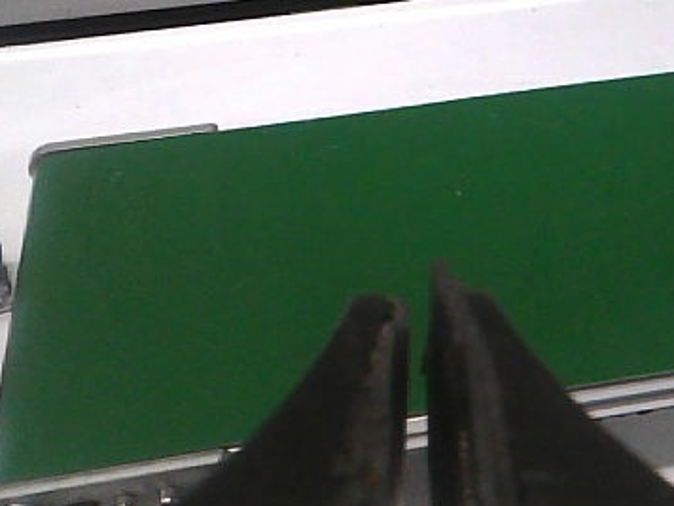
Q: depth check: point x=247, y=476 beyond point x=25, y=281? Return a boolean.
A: false
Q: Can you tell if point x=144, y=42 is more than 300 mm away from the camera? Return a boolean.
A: true
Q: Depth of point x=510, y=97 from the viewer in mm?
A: 410
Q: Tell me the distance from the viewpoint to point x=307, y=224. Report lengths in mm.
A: 375
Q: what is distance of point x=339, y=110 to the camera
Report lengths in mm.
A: 513
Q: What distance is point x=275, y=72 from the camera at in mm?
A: 537
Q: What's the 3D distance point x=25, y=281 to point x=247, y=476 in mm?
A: 314
